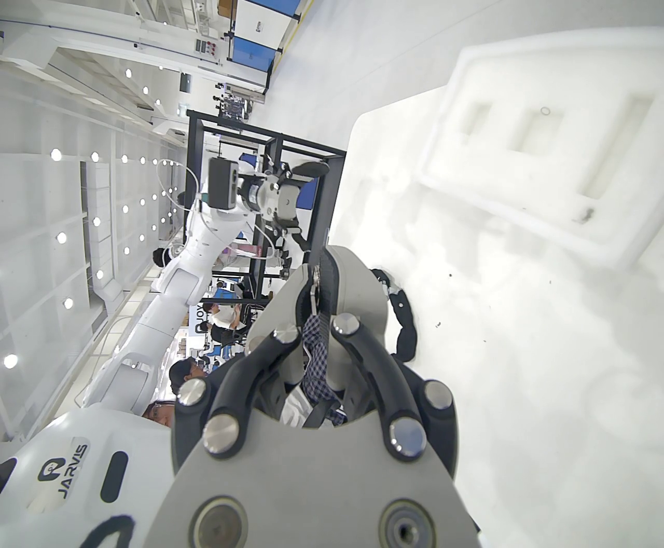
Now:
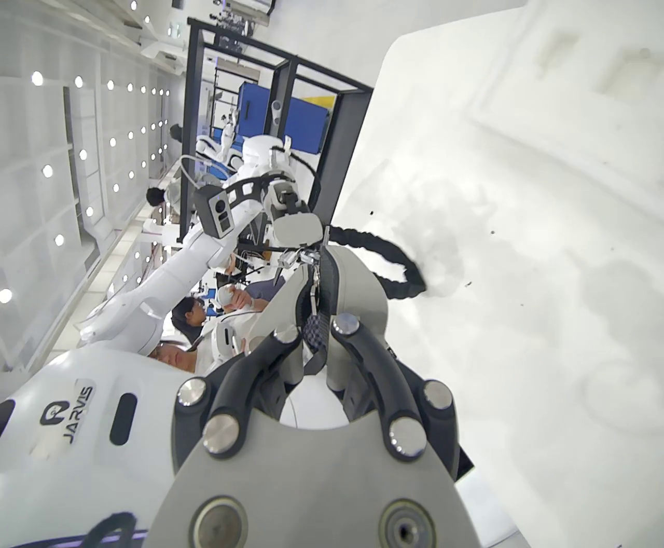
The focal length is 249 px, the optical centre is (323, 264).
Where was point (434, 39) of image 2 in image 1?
[388, 115]
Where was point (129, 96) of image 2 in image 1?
[141, 168]
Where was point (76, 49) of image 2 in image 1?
[93, 129]
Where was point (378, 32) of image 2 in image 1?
[356, 102]
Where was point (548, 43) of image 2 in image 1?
[468, 114]
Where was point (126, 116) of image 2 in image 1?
[139, 185]
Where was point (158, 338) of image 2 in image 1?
[151, 394]
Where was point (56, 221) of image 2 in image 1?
[67, 285]
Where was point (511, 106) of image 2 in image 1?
[446, 168]
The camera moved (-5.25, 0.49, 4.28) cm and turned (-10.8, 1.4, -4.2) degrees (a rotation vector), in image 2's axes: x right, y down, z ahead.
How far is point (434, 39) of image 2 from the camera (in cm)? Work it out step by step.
In image 1: (388, 115)
Lens distortion: too large to triangulate
Depth by eye ≈ 45.1 cm
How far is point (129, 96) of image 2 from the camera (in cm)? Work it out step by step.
In image 1: (141, 168)
Lens distortion: too large to triangulate
Depth by eye ≈ 503.0 cm
